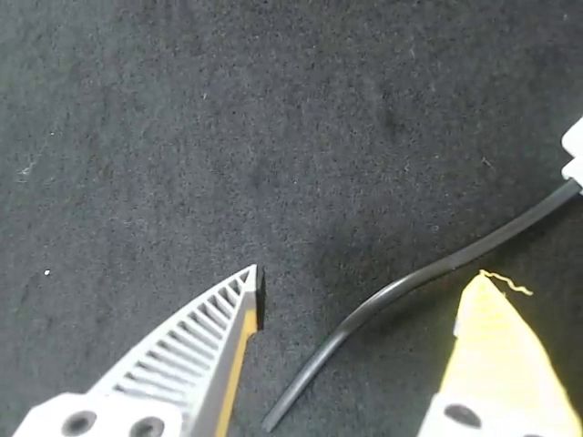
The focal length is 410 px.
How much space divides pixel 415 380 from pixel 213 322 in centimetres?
7.7

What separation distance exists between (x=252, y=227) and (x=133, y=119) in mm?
74

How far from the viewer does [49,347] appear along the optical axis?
0.583 ft

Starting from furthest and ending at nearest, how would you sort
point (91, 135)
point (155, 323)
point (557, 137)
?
point (91, 135)
point (155, 323)
point (557, 137)

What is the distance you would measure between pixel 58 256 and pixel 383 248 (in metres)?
0.14

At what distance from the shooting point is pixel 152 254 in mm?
171

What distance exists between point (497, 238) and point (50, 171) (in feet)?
0.61

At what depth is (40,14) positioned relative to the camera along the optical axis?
206mm

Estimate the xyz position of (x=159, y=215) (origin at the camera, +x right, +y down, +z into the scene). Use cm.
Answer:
(-5.1, 0.1, 17.2)

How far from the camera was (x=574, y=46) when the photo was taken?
140 mm

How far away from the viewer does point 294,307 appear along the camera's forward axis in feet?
0.50

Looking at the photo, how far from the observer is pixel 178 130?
17.6 cm

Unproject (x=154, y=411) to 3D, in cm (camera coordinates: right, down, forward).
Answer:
(-2.2, 3.5, 7.3)

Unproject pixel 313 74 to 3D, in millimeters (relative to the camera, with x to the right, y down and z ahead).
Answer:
(12, -55, 163)

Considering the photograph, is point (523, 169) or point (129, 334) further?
point (129, 334)

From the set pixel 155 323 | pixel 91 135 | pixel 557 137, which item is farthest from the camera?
pixel 91 135

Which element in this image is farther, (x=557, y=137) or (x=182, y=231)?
(x=182, y=231)

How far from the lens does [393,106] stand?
15.3 centimetres

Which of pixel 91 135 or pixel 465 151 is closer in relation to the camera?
pixel 465 151

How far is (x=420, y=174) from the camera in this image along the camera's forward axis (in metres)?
0.15

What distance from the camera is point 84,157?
0.19 metres

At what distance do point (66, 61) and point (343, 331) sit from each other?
0.17 meters

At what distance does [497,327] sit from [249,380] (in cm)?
9.0
